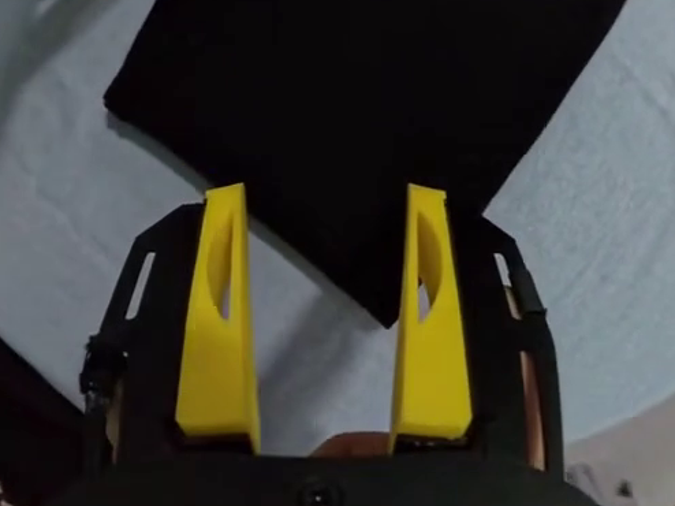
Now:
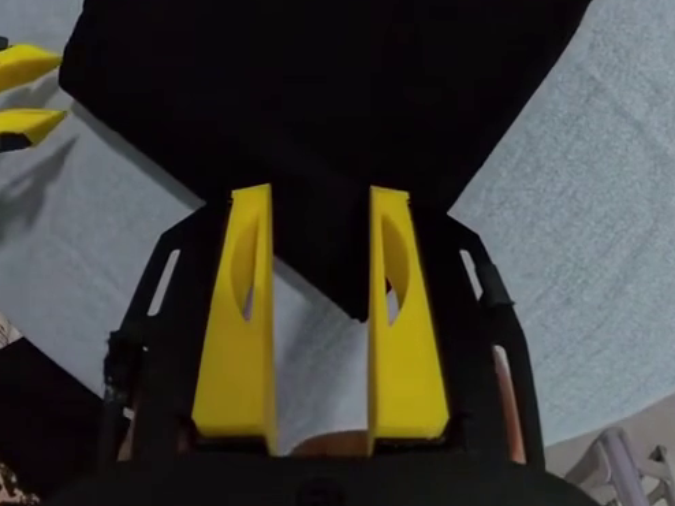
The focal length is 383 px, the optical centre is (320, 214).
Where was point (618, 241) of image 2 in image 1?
[647, 219]
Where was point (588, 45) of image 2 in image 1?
[620, 37]
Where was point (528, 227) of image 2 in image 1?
[570, 200]
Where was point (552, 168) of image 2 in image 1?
[592, 144]
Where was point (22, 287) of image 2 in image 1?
out of view
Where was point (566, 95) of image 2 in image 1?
[603, 78]
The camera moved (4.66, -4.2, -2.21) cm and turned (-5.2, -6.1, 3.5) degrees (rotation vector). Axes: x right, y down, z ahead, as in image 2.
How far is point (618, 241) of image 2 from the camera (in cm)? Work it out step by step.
Match in image 1: (647, 219)
Lens distortion: too large to triangulate
Depth by eye ≈ 18.7 cm
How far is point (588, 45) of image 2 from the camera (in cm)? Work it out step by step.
Match in image 1: (620, 37)
Lens distortion: too large to triangulate
Depth by eye ≈ 16.9 cm
